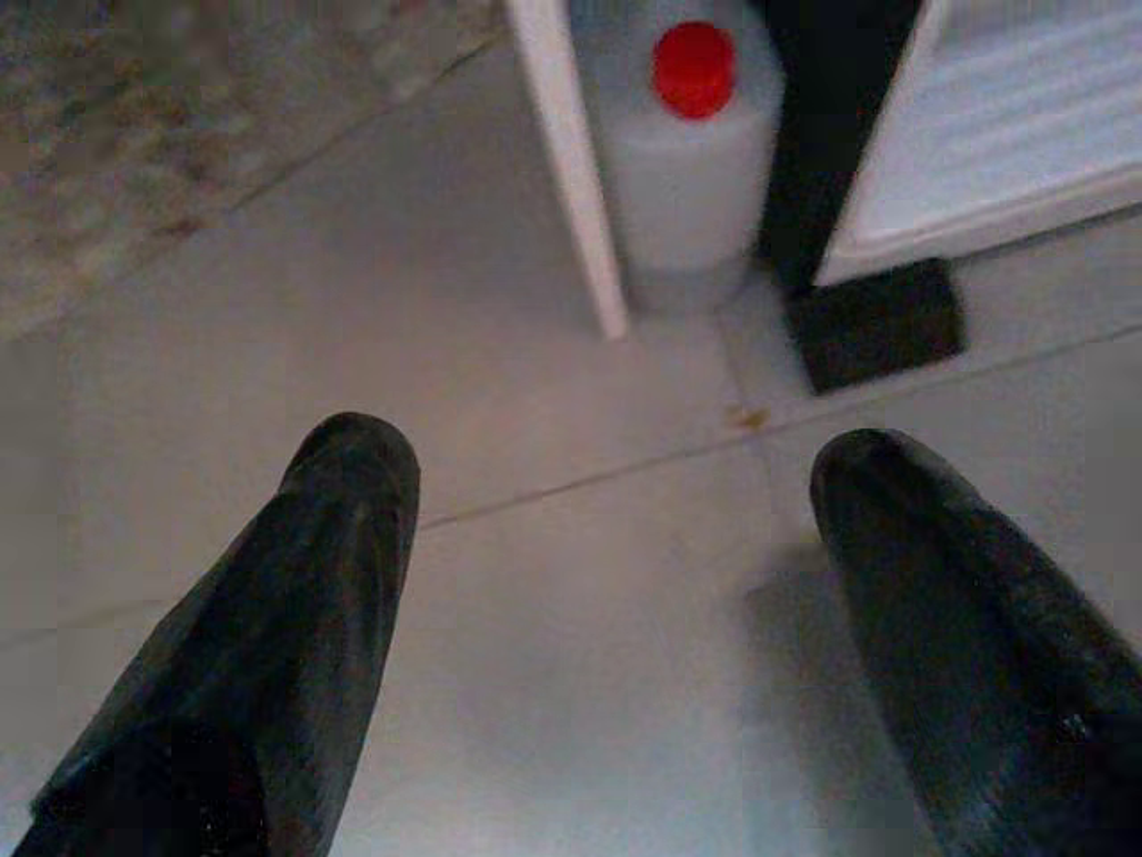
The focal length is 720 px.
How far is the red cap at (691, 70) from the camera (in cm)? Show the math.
Real size: about 3.7 cm
Edges: (653, 70), (734, 70)
Size in pixels = 734 - 653 = 81 px
Distance = focal length * real size / size in pixels = 720 * 3.7 / 81 = 32.9 cm
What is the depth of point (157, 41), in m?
0.763
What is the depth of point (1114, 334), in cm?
50.9
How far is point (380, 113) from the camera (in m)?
0.662
